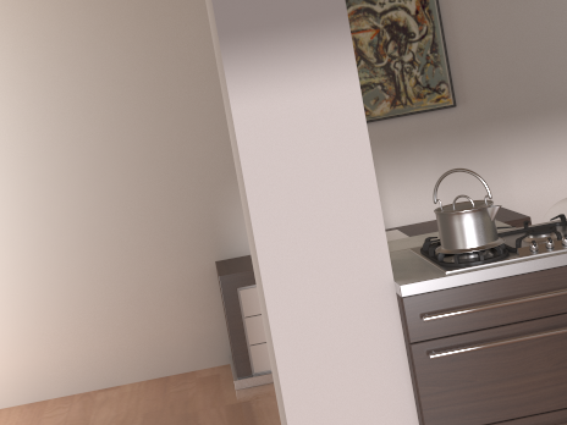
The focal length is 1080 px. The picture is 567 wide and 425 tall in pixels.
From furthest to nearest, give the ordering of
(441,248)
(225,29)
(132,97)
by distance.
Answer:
(132,97) → (441,248) → (225,29)

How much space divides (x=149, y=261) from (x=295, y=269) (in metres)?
3.01

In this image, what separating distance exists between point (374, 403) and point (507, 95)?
337 centimetres

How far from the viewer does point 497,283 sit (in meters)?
3.32

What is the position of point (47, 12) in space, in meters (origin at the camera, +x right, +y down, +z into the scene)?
(-1.34, -1.13, 6.02)

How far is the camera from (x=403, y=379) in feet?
11.2

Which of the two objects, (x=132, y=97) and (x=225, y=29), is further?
(x=132, y=97)

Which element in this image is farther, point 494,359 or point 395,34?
point 395,34

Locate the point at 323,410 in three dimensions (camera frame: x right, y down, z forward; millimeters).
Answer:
(121, 604, 3387)

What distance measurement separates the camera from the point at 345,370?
11.1 ft

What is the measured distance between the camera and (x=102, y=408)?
5.89 metres

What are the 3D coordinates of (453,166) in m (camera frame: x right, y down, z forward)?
(0.99, -0.27, 6.36)

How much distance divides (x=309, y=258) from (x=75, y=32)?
126 inches

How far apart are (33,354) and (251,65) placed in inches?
137

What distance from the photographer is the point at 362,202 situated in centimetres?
333

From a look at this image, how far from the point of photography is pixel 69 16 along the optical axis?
603 centimetres

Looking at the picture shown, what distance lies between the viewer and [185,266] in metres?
6.26

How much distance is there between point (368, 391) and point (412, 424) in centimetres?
17

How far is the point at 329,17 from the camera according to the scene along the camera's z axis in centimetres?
326

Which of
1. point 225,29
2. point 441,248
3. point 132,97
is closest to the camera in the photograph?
point 225,29

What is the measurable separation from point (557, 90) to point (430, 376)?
348 centimetres

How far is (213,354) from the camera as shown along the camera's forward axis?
20.8ft
